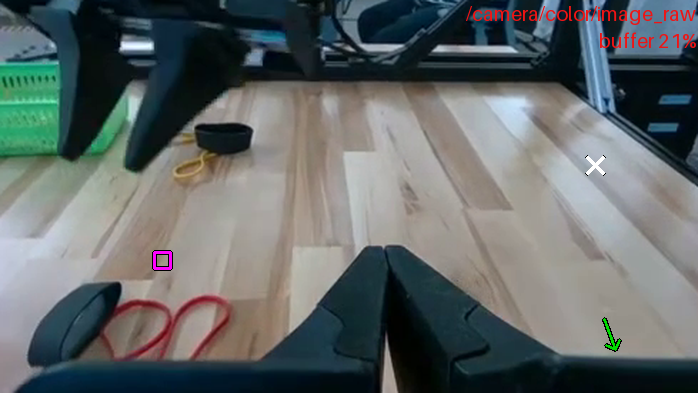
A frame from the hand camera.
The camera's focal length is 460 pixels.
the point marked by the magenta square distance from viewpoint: 31.0 cm
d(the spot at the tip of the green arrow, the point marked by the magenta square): 28.4 cm
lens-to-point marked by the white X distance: 44.3 cm
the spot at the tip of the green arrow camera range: 26.0 cm
